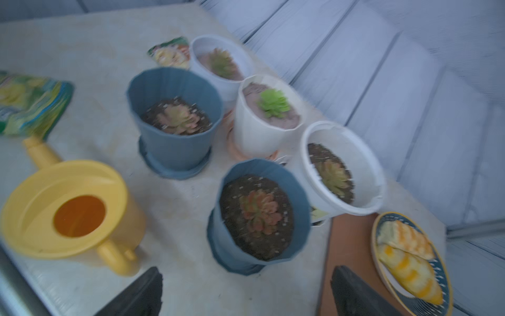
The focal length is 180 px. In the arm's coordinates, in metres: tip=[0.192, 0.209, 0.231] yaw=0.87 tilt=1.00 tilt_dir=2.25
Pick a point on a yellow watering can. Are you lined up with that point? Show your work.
Yellow watering can: pixel (72, 214)
Where the gripper would land if lowered straight down: (208, 273)
Offset right in the image ≈ -0.160 m
Offset up in the image ≈ 0.049 m
Image right, in the arm's axes = (cos(yaw), sin(yaw)) = (cos(0.87), sin(0.87)) = (0.645, 0.764)
Image up, in the arm's axes = (-sin(yaw), cos(yaw)) = (-0.764, 0.645)
Move = offset right * image right + offset up * image up = -0.160 * (0.645, 0.764) + 0.049 * (-0.764, 0.645) = (-0.141, -0.091) m
New position = tip + move = (0.192, 0.209) + (-0.141, -0.091) = (0.051, 0.118) m
Length of the move = sqrt((-0.141)^2 + (-0.091)^2) = 0.168 m
Lined up (within 0.02 m)? 0.168 >= 0.02, so no
